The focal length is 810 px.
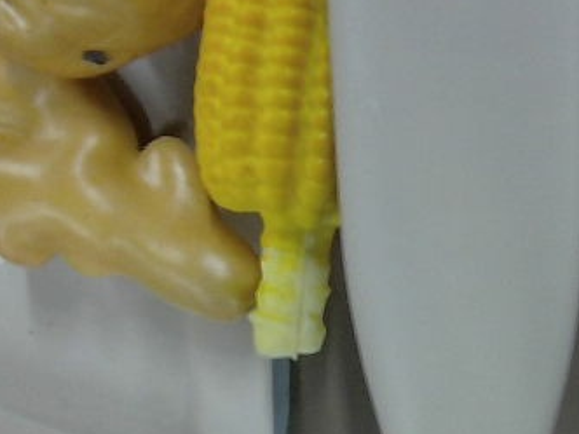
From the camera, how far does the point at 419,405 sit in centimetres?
11.3

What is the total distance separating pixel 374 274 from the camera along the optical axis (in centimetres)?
11.3

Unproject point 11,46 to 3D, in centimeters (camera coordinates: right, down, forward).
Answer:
(-6.0, -3.7, 18.7)

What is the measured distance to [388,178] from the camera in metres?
0.110

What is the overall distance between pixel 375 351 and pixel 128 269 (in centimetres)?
9.9

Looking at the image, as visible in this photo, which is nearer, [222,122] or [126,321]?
[222,122]

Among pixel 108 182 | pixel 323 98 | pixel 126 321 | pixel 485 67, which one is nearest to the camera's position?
pixel 485 67

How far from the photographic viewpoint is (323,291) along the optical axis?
184 millimetres

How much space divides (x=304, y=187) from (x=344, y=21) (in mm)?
57

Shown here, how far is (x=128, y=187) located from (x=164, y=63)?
39 millimetres

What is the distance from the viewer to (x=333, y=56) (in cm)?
11.5

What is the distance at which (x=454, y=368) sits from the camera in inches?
4.37

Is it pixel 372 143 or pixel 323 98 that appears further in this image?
pixel 323 98

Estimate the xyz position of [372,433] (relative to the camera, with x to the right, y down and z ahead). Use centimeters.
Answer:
(2.1, 5.6, 20.5)

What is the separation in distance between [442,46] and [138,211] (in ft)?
0.366

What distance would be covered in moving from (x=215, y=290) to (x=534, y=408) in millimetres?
95

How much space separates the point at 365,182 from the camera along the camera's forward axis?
11.1 centimetres

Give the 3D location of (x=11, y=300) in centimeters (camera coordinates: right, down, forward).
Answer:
(-8.1, 2.5, 24.8)

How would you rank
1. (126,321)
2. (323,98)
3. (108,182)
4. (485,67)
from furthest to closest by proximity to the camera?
(126,321), (108,182), (323,98), (485,67)

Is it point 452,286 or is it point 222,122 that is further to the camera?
point 222,122

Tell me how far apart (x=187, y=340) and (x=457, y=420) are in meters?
0.123

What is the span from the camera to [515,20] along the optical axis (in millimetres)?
105

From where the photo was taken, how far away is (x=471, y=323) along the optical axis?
0.110m
